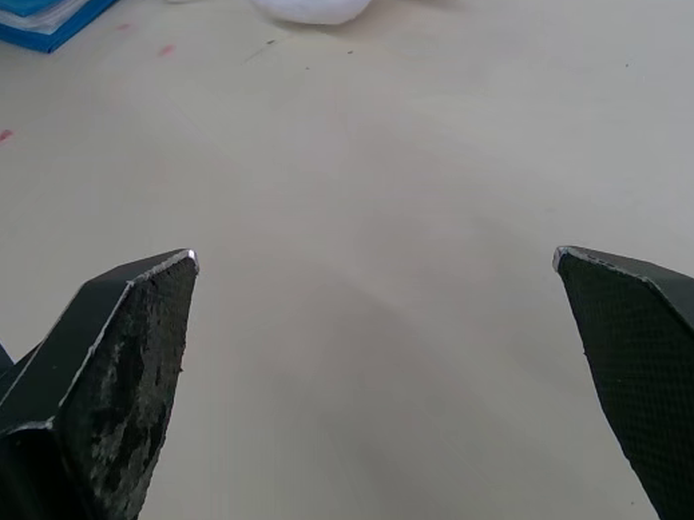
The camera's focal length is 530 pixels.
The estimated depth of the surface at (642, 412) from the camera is 7.7 cm.
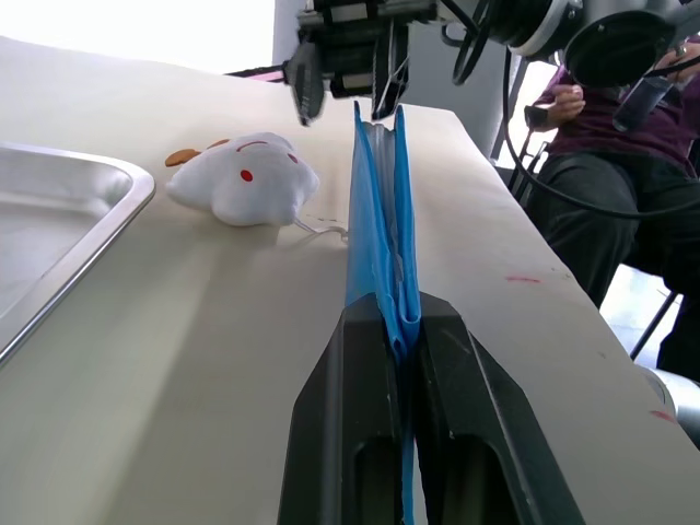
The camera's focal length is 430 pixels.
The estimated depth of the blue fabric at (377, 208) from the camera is 10.4 cm.
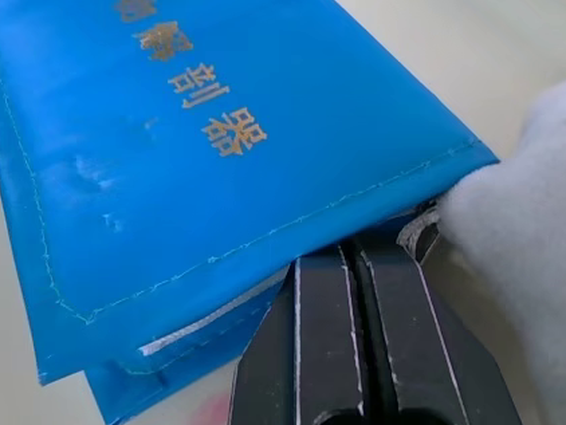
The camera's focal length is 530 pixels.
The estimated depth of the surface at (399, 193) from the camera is 9.0 cm.
